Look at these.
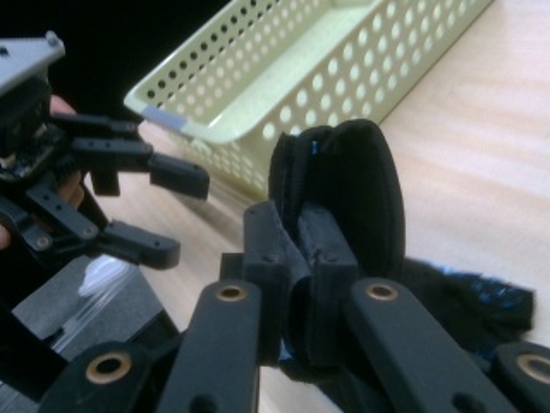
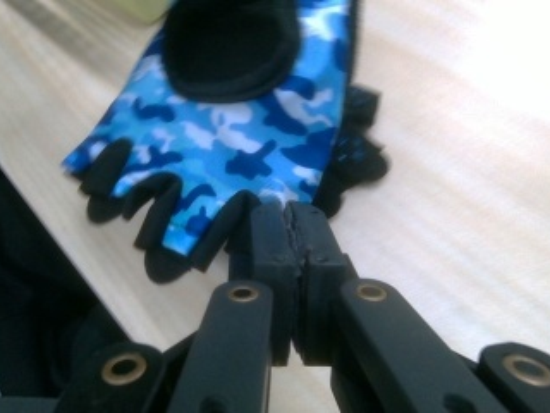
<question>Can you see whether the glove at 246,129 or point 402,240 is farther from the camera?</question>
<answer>Point 402,240.</answer>
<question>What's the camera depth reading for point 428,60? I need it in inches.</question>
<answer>7.5 inches.</answer>
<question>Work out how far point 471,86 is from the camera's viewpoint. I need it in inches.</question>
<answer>7.2 inches.</answer>
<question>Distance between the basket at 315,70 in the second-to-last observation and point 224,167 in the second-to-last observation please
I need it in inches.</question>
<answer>4.9 inches.</answer>
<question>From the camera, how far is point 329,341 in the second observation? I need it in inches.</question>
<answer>3.0 inches.</answer>
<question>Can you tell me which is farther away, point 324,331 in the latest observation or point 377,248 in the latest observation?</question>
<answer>Point 377,248 in the latest observation.</answer>
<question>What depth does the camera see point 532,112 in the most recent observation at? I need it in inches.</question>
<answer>6.9 inches.</answer>
